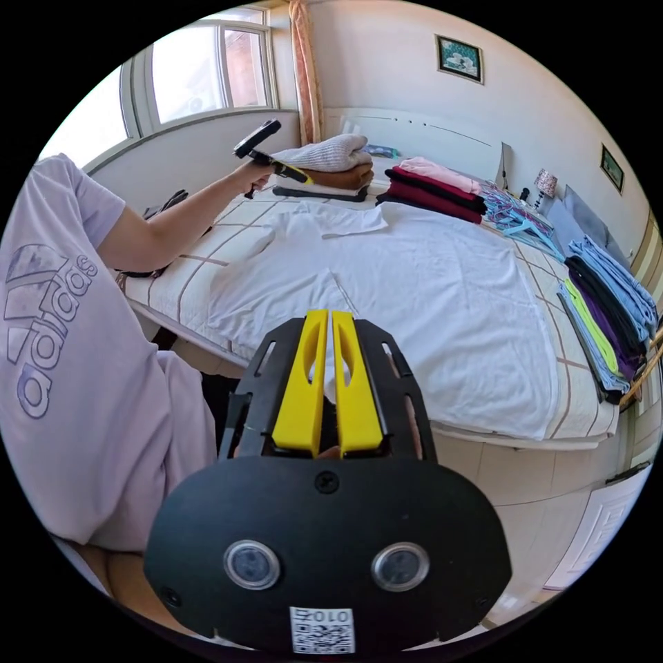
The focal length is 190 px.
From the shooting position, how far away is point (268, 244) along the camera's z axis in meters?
0.460

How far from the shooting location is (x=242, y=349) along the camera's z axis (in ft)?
1.267

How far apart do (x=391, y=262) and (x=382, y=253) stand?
0.115 feet

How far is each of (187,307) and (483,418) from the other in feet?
2.245

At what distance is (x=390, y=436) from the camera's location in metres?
0.062

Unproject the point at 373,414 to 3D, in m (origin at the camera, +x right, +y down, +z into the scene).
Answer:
(0.015, 0.028, 0.068)

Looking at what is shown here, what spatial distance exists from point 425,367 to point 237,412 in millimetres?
273

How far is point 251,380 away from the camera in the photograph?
78 millimetres

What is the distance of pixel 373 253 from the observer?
1.332ft

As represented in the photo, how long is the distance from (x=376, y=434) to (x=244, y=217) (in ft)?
2.540

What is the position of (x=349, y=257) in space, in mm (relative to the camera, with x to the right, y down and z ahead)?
(39, -180, 403)

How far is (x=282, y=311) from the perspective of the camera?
0.349 m

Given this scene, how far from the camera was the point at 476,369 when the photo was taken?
0.898 feet

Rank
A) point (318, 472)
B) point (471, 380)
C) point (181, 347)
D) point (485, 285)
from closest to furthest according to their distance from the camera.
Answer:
point (318, 472) → point (471, 380) → point (485, 285) → point (181, 347)

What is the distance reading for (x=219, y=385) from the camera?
1.049ft

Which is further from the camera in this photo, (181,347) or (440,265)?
(181,347)

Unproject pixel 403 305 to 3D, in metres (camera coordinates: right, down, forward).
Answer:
(0.127, -0.061, 0.326)

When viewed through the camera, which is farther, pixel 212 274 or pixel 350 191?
pixel 350 191

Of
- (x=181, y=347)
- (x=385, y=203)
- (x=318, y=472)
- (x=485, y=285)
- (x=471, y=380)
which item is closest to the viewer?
(x=318, y=472)

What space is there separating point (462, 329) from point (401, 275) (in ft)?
0.522

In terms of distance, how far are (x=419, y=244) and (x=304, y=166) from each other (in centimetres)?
49.7

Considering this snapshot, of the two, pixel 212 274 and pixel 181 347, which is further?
pixel 181 347

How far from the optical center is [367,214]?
0.503 metres
